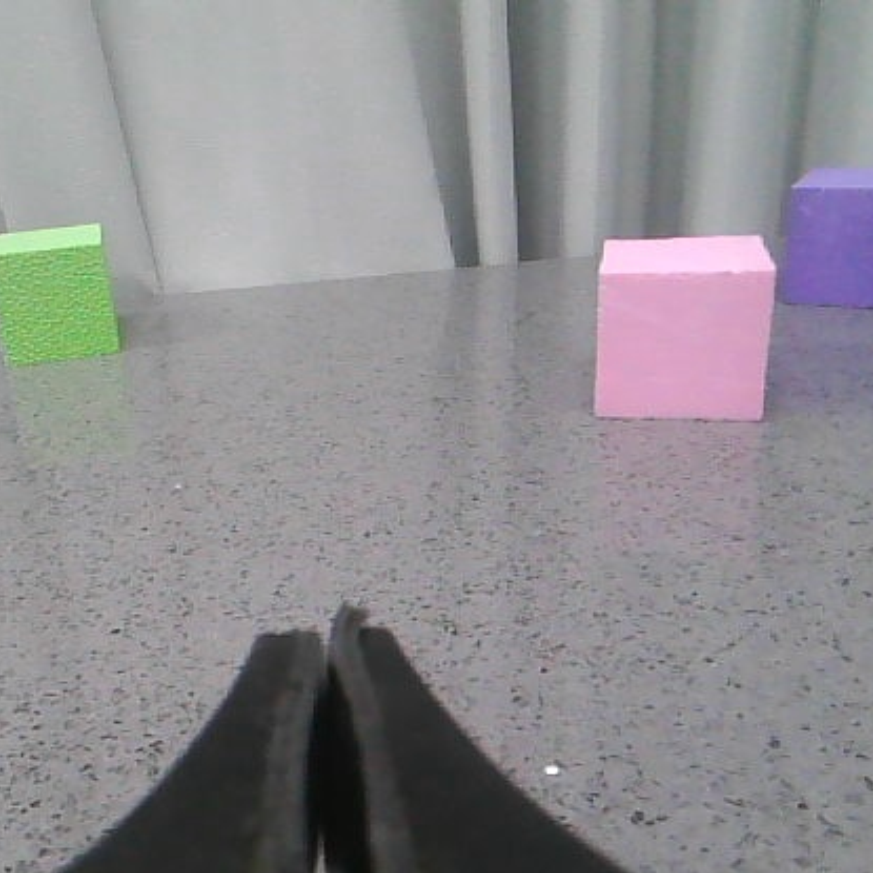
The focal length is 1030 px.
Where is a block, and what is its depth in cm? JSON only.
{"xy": [686, 303], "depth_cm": 39.1}
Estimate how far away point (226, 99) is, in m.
0.652
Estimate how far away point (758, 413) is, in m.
0.401
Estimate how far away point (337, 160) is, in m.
0.661
